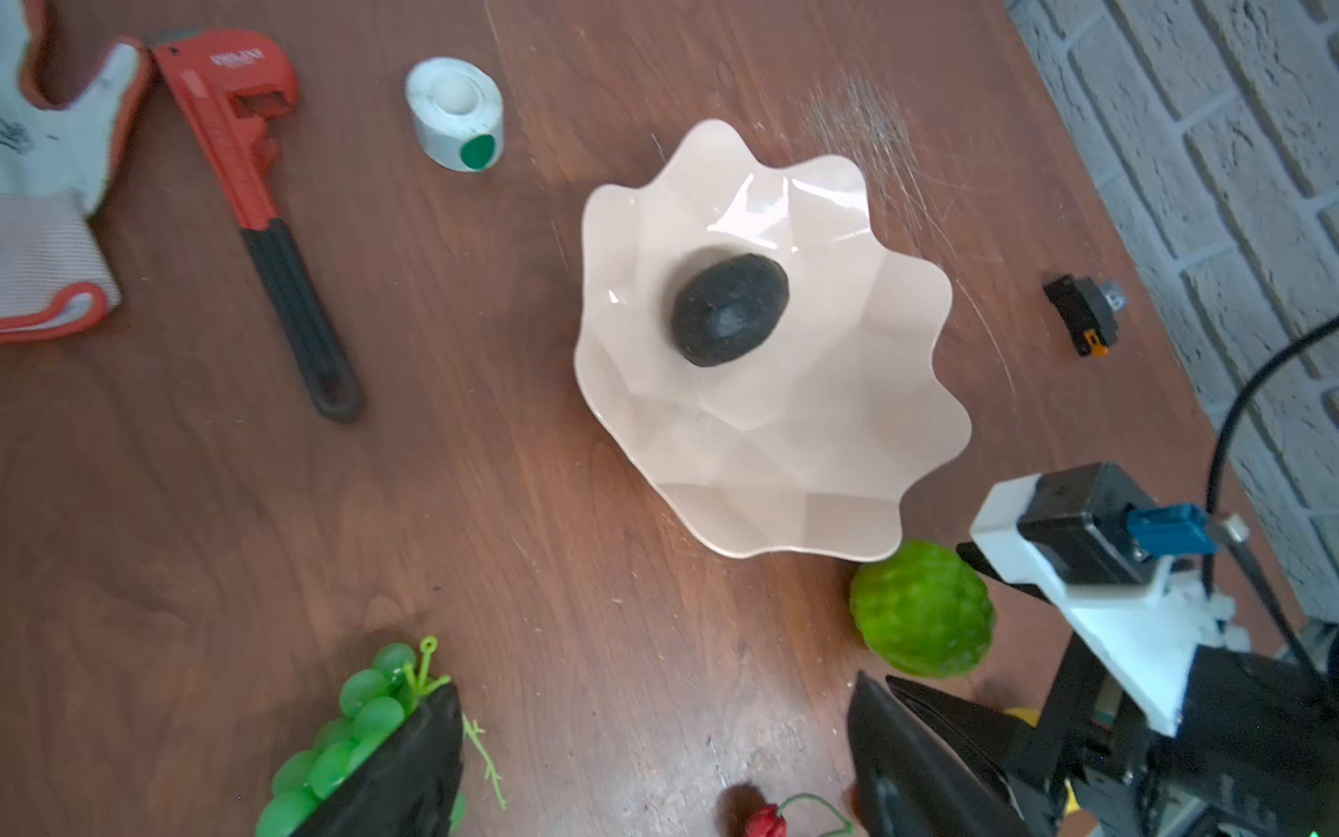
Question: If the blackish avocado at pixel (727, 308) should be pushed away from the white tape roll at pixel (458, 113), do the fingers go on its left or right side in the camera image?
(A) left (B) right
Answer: A

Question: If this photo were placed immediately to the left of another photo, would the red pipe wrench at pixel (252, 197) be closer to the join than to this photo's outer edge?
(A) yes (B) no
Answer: B

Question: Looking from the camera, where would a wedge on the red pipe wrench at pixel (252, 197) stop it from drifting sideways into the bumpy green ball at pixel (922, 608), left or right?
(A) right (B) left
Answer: A

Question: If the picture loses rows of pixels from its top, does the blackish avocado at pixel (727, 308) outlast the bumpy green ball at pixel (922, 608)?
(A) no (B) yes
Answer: A

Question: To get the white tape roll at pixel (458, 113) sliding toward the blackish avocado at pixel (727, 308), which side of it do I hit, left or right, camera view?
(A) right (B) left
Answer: B

